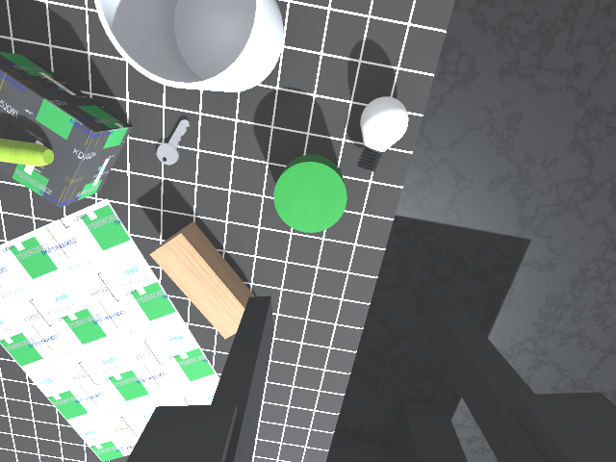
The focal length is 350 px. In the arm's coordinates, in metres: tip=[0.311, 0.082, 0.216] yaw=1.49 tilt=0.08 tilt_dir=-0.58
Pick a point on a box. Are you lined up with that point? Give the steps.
Box: at (58, 129)
Where the gripper would land: (336, 215)
Offset right in the image ≈ -0.198 m
Offset up in the image ≈ 0.076 m
Image right, in the arm's axes = (cos(yaw), sin(yaw)) = (cos(1.49), sin(1.49)) = (0.081, 0.997)
Image up, in the arm's axes = (-sin(yaw), cos(yaw)) = (-0.997, 0.081)
Move = offset right × image right + offset up × image up = -0.198 × (0.081, 0.997) + 0.076 × (-0.997, 0.081) = (-0.092, -0.191) m
Goal = tip + move = (0.311, 0.082) + (-0.092, -0.191) = (0.219, -0.109) m
Distance to move = √((-0.092)² + (-0.191)²) = 0.212 m
Lined up (within 0.02 m)? 0.212 ≥ 0.02, so no
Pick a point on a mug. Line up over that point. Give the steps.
Mug: at (196, 40)
Where the gripper would land: (336, 215)
Offset right in the image ≈ -0.104 m
Offset up in the image ≈ 0.134 m
Image right, in the arm's axes = (cos(yaw), sin(yaw)) = (cos(1.49), sin(1.49)) = (0.081, 0.997)
Image up, in the arm's axes = (-sin(yaw), cos(yaw)) = (-0.997, 0.081)
Move = offset right × image right + offset up × image up = -0.104 × (0.081, 0.997) + 0.134 × (-0.997, 0.081) = (-0.142, -0.093) m
Goal = tip + move = (0.311, 0.082) + (-0.142, -0.093) = (0.169, -0.011) m
Distance to move = √((-0.142)² + (-0.093)²) = 0.170 m
Lined up already (within 0.02 m)? 0.170 ≥ 0.02, so no
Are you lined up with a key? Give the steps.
Key: at (172, 144)
Where the gripper would land: (336, 215)
Offset right in the image ≈ -0.138 m
Offset up in the image ≈ 0.057 m
Image right, in the arm's axes = (cos(yaw), sin(yaw)) = (cos(1.49), sin(1.49)) = (0.081, 0.997)
Image up, in the arm's axes = (-sin(yaw), cos(yaw)) = (-0.997, 0.081)
Move = offset right × image right + offset up × image up = -0.138 × (0.081, 0.997) + 0.057 × (-0.997, 0.081) = (-0.068, -0.133) m
Goal = tip + move = (0.311, 0.082) + (-0.068, -0.133) = (0.243, -0.051) m
Distance to move = √((-0.068)² + (-0.133)²) = 0.149 m
Lined up (within 0.02 m)? 0.149 ≥ 0.02, so no
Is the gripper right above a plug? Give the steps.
Plug: at (25, 153)
Where the gripper would land: (336, 215)
Offset right in the image ≈ -0.214 m
Offset up in the image ≈ 0.063 m
Image right, in the arm's axes = (cos(yaw), sin(yaw)) = (cos(1.49), sin(1.49)) = (0.081, 0.997)
Image up, in the arm's axes = (-sin(yaw), cos(yaw)) = (-0.997, 0.081)
Move = offset right × image right + offset up × image up = -0.214 × (0.081, 0.997) + 0.063 × (-0.997, 0.081) = (-0.080, -0.208) m
Goal = tip + move = (0.311, 0.082) + (-0.080, -0.208) = (0.231, -0.126) m
Distance to move = √((-0.080)² + (-0.208)²) = 0.223 m
Lined up (within 0.02 m)? 0.223 ≥ 0.02, so no
